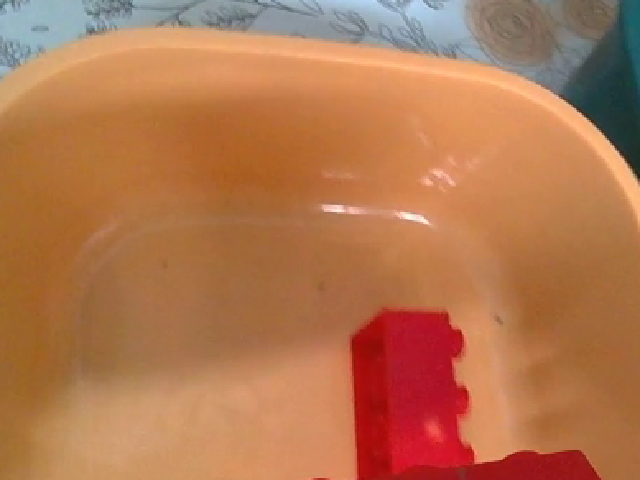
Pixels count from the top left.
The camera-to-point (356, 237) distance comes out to 20.2 cm.
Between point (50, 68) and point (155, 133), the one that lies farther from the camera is point (155, 133).
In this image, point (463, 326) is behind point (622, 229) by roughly 4.1 cm.
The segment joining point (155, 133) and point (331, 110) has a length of 4.5 cm.
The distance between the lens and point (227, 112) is 16.5 cm.
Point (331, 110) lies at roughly 16.8 cm from the camera.
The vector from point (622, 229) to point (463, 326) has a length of 6.0 cm.
